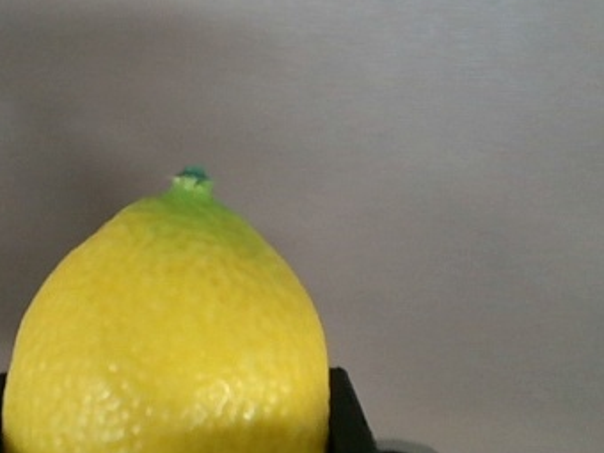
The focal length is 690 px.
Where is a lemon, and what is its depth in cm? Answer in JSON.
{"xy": [167, 389], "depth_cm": 10.8}
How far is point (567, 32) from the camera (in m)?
0.246
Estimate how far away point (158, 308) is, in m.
0.116
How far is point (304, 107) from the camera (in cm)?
25.3
